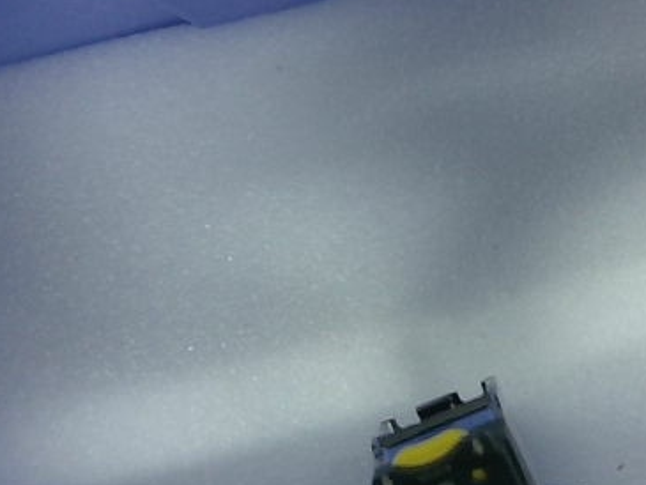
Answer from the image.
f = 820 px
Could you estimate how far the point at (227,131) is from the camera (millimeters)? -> Roughly 207 mm
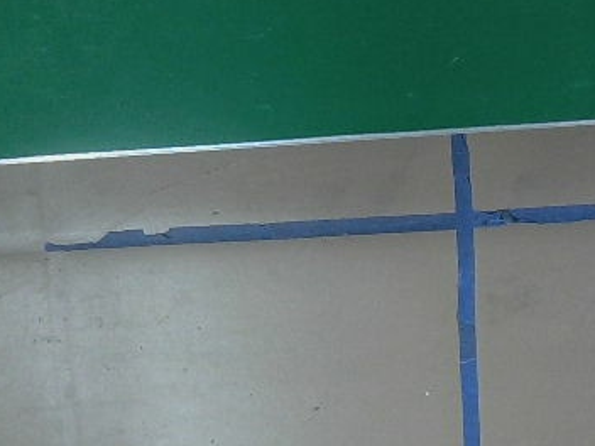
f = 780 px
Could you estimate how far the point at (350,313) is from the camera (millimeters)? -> Roughly 463 mm
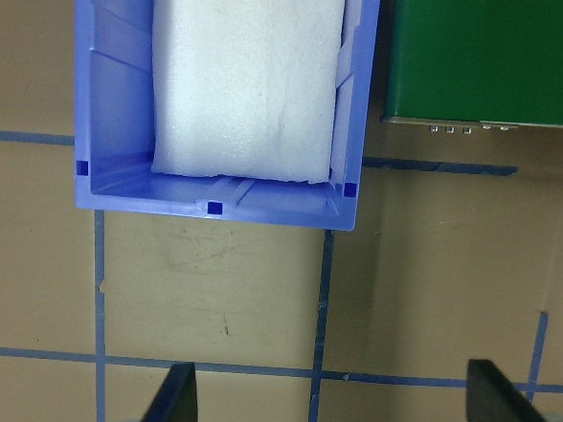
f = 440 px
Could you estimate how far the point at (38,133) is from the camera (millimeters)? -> Roughly 448 mm
